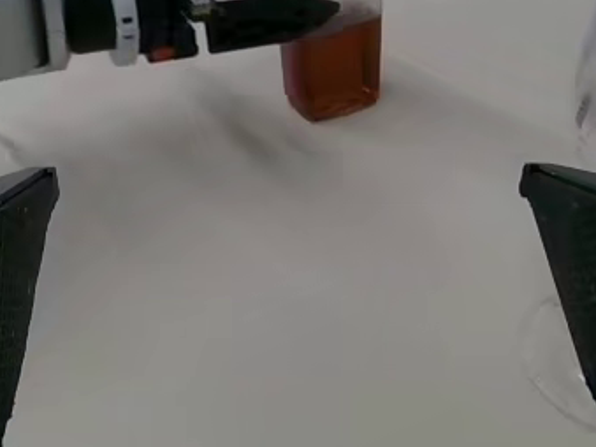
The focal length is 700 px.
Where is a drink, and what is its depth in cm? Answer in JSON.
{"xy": [329, 69], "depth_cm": 39.7}
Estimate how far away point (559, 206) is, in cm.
9.3
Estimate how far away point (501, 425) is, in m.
0.246
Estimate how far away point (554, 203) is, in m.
0.095
